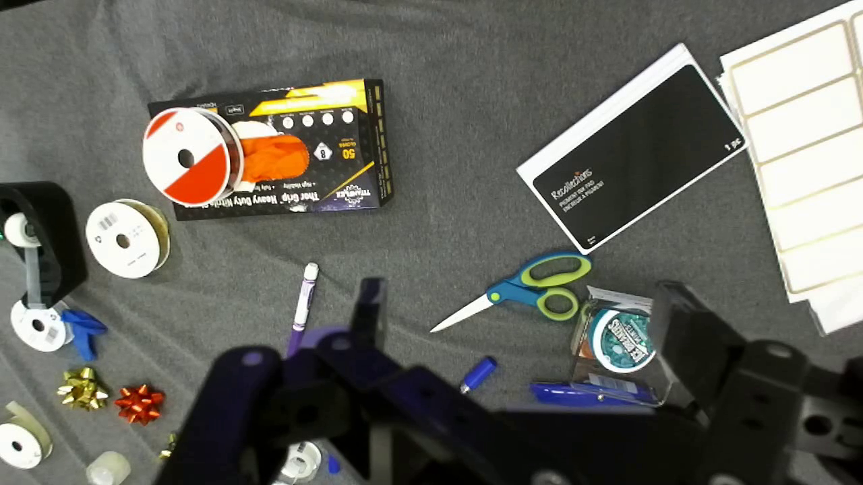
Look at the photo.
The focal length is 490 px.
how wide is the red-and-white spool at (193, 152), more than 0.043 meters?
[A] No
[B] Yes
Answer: [B] Yes
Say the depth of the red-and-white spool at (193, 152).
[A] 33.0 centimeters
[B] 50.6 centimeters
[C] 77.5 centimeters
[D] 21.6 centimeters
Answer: [B] 50.6 centimeters
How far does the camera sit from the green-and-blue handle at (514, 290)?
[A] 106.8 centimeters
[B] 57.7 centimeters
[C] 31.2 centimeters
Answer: [B] 57.7 centimeters
